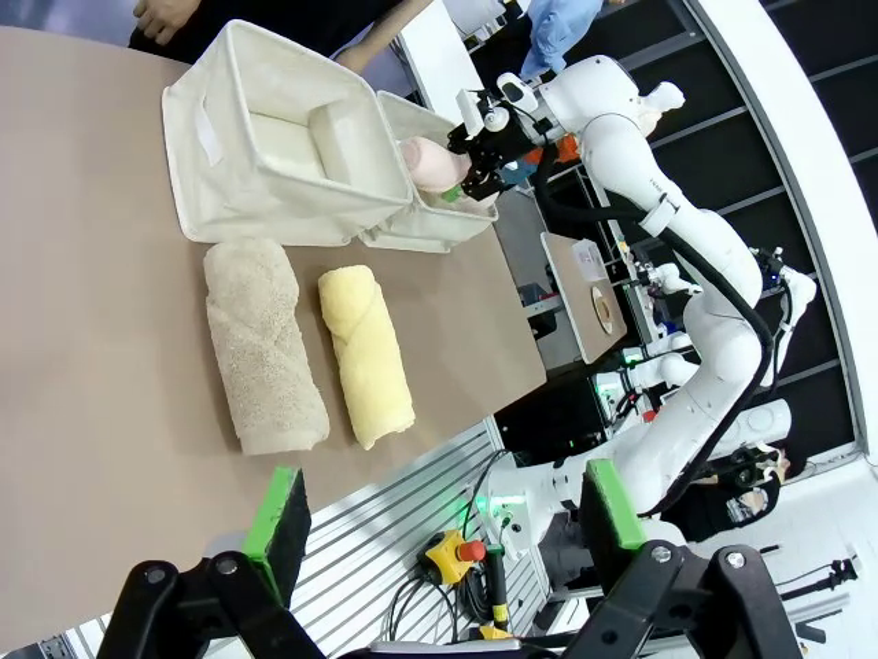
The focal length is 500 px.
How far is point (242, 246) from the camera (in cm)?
45.2
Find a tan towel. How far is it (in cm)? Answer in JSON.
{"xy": [262, 345], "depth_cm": 42.8}
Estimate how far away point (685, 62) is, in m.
3.718
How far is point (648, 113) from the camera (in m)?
2.673
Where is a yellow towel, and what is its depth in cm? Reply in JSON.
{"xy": [368, 354], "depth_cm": 58.0}
